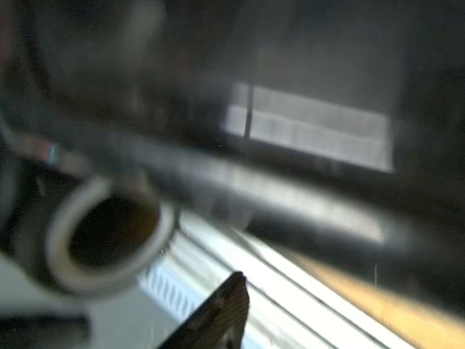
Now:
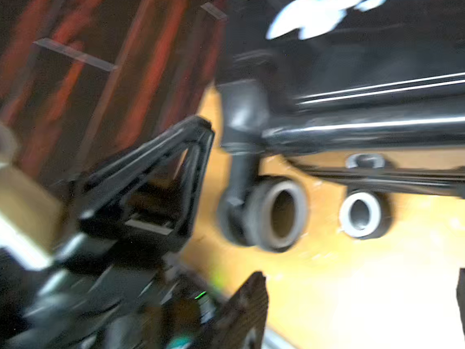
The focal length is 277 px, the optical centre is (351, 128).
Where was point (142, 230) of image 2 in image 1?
moved
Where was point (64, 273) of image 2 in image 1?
out of view
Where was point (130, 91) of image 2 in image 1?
out of view
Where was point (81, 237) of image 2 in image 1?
out of view
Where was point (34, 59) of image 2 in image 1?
out of view
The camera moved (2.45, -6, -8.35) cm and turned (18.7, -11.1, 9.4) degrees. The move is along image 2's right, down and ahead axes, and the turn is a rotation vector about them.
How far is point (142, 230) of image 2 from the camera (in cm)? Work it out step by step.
Match in image 1: it moved, so can't triangulate
Estimated depth ≈ 17.1 cm
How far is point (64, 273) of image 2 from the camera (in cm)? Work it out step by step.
Match in image 1: out of view, so can't triangulate
Estimated depth ≈ 15.8 cm
